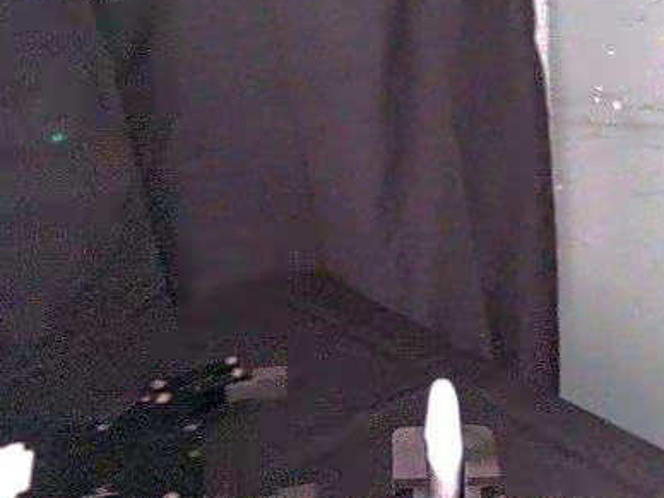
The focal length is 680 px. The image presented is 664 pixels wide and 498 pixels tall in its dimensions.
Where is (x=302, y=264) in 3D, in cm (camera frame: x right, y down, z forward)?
(-3.7, 1.9, 88.3)

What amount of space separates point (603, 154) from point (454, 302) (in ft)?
0.925

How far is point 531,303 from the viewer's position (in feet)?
2.909

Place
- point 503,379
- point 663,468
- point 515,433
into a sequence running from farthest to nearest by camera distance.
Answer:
1. point 503,379
2. point 515,433
3. point 663,468

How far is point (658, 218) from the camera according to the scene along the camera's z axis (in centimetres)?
74.5

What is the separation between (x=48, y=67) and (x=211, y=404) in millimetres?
458

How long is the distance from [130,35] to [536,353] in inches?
25.51

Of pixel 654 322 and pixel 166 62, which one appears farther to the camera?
pixel 654 322

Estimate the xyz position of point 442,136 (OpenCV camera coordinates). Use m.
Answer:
(0.141, -0.144, 0.842)

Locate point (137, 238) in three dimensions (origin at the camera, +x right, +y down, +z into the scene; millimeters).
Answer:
(-220, -13, 795)

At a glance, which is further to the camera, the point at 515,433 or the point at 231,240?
the point at 231,240

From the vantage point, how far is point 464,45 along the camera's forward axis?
0.796 meters

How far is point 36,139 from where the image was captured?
27.95 inches

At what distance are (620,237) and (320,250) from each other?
37.7 cm

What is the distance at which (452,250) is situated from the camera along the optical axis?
898 millimetres

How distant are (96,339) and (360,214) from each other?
341 millimetres

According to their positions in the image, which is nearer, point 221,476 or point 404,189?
point 221,476

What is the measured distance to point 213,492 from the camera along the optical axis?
1.654 feet

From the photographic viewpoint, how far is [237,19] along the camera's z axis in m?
0.751

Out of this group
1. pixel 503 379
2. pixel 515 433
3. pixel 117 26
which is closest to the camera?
pixel 515 433

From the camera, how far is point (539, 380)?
93.6 cm

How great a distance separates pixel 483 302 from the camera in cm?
91.5

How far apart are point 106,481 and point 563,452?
29.8 cm
